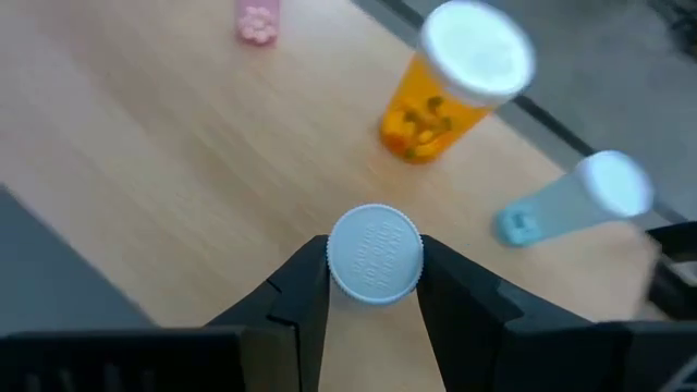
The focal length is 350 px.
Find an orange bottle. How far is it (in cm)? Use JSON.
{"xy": [452, 81], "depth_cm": 12.4}
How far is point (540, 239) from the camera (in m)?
0.172
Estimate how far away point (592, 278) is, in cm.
18.6
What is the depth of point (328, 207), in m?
0.166
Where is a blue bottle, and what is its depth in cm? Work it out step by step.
Position in the image: (376, 253)
Edges: (374, 204), (374, 304)
Span in the image = 304 - 204 = 100 px
Real span ≈ 2.7 cm
Distance from the camera = focal length × real span / span in the image = 350 × 2.7 / 100 = 9.5 cm
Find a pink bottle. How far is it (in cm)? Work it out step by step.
Position in the image: (258, 19)
Edges: (235, 23), (279, 23)
Span in the image = 279 - 235 = 44 px
Real span ≈ 2.3 cm
Distance from the camera = focal length × real span / span in the image = 350 × 2.3 / 44 = 18.3 cm
